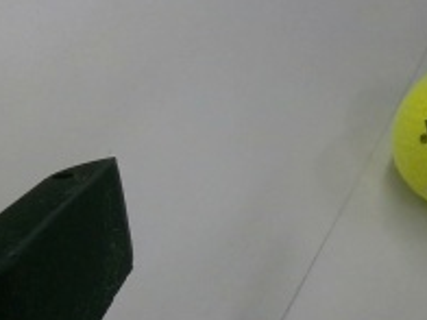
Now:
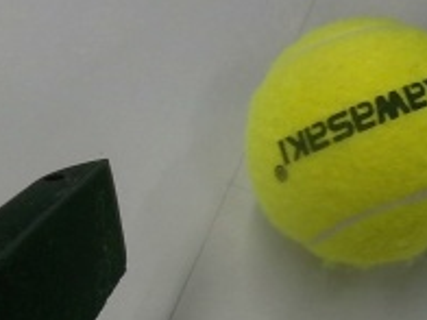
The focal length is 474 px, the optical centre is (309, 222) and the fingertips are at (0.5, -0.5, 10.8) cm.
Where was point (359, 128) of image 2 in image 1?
out of view
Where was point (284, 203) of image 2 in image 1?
[421, 157]
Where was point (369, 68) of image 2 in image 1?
out of view
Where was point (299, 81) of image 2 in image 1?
out of view
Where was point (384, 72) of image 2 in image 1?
out of view
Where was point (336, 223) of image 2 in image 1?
out of view
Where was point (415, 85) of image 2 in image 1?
out of view
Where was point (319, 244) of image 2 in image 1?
out of view
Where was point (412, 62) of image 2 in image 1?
out of view
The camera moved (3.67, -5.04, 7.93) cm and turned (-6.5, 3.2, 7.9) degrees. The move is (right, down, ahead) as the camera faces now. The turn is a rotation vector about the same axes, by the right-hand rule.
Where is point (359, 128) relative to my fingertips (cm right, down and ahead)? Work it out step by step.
Match in image 1: out of view, so can't triangulate
Depth by eye ≈ 10.4 cm
Right of the camera = (x − centre x) × depth ÷ focal length = (359 − 309) × 10.4 ÷ 474 = 1.1 cm
Down from the camera = (y − centre y) × depth ÷ focal length = (128 − 222) × 10.4 ÷ 474 = -2.1 cm
From the fingertips = (right, down, depth) − fingertips = (1.1, -2.1, 10.4) − (0.5, -0.5, 10.8) = (0.6, -1.6, -0.4) cm
Between the fingers? maybe
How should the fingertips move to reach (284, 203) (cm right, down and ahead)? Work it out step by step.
Match in image 1: (421, 157)
Lens distortion: small
With the camera's turn undone = (421, 157) rotated by (6.5, -3.2, -7.9) degrees = (382, 89)
Parallax in y = 89 − 203 = -114 px
Pixels from centre = 89 − 222 = -133 px
Depth = (focal length × move down − pixels from centre × move ahead) ÷ parallax = (474 × (-5.04) − (-133) × 7.93) ÷ (-114) = (-2388.96 − (-1054.69)) ÷ (-114) = -1334.27 ÷ (-114) = 11.7 cm
Right of the camera = (x − centre x) × depth ÷ focal length = (284 − 309) × 11.7 ÷ 474 = -0.6 cm
Down from the camera = (y − centre y) × depth ÷ focal length = (203 − 222) × 11.7 ÷ 474 = -0.5 cm
From the fingertips = (right, down, depth) − fingertips = (-0.6, -0.5, 11.7) − (0.5, -0.5, 10.8) = (-1.1, 0.0, 0.9) cm
Between the fingers? maybe
